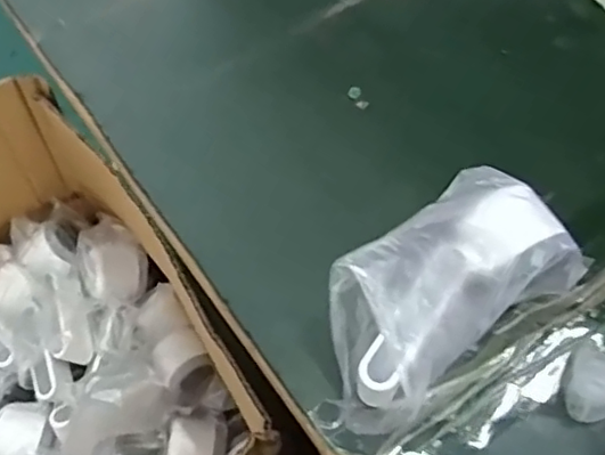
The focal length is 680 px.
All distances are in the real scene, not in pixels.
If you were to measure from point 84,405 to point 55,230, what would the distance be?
0.637ft

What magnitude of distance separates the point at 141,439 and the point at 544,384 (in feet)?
1.338

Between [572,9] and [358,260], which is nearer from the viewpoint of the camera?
[358,260]

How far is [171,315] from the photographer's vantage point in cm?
69.7

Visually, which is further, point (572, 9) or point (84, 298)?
point (84, 298)

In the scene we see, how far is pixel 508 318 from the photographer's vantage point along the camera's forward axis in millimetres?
433

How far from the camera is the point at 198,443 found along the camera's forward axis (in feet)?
2.187

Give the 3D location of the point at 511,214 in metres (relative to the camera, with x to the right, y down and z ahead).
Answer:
(0.123, -0.007, 0.400)

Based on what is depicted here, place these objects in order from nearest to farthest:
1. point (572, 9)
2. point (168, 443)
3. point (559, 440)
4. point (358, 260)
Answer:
point (358, 260)
point (559, 440)
point (572, 9)
point (168, 443)

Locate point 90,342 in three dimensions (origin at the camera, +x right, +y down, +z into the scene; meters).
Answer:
(-0.218, 0.119, 0.694)

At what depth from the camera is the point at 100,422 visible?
660mm

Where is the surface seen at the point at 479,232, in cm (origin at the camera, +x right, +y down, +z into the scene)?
(10.2, 0.3, 39.2)

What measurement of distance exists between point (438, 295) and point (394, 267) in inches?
1.85

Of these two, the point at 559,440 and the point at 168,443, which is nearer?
the point at 559,440

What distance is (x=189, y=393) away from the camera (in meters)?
0.679

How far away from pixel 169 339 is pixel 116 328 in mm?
56

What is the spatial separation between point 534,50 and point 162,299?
1.395 feet

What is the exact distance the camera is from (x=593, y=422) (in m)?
0.394

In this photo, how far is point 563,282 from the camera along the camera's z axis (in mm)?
433

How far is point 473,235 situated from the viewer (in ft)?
1.284

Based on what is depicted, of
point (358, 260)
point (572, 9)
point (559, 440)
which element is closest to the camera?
point (358, 260)

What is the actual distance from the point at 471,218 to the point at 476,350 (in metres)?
0.086

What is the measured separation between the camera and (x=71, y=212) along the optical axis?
831mm
